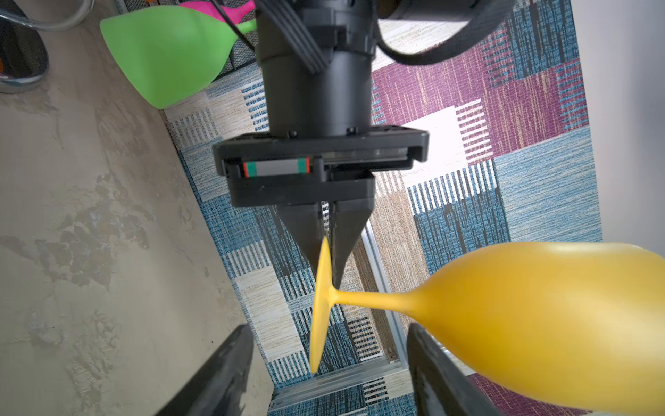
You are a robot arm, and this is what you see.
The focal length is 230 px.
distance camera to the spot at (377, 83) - 22 inches
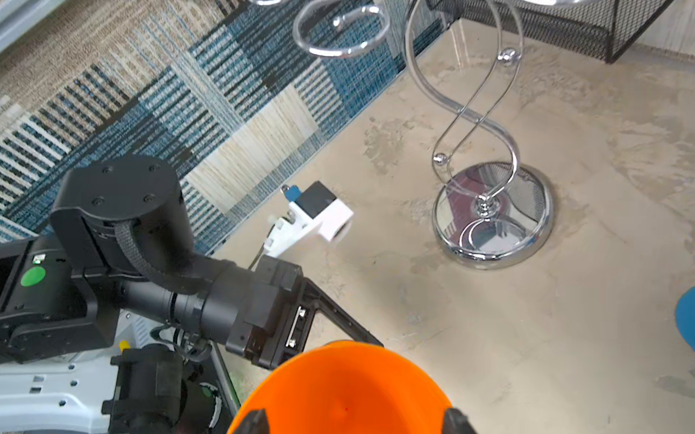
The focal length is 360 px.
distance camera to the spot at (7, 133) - 20 inches
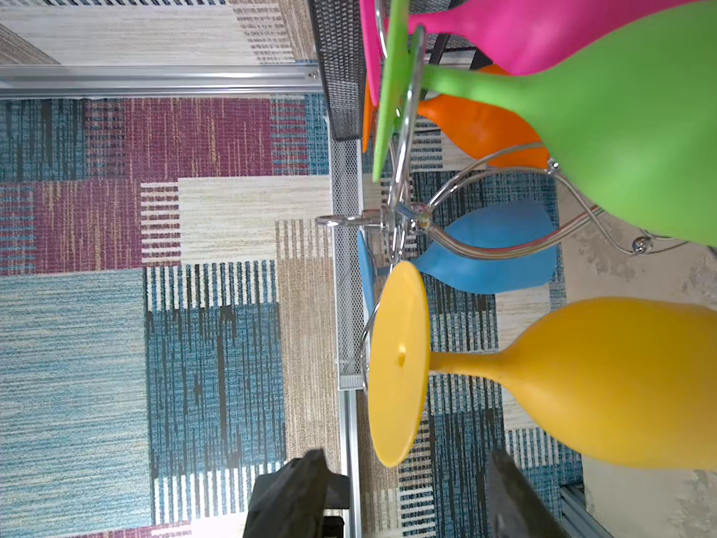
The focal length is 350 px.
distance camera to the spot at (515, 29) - 7 inches
